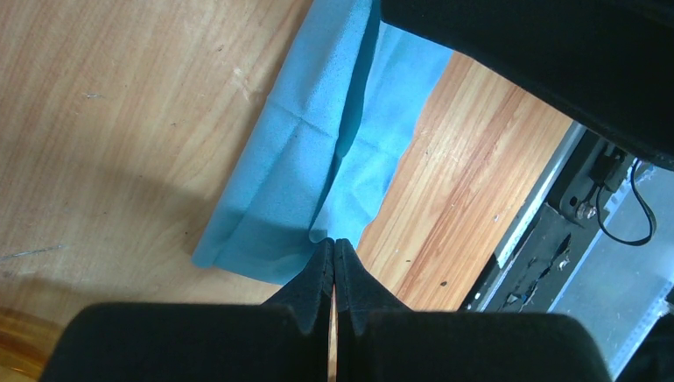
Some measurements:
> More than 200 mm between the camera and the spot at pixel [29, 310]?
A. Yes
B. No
B. No
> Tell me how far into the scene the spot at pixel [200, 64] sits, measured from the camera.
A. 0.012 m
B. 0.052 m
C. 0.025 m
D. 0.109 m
D. 0.109 m
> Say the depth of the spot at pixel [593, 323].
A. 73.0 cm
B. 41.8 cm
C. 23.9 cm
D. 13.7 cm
B. 41.8 cm
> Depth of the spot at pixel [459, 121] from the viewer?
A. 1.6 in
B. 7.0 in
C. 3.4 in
B. 7.0 in
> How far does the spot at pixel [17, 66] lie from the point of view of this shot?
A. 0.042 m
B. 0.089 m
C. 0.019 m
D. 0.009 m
B. 0.089 m
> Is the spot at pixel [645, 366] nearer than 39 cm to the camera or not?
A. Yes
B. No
B. No
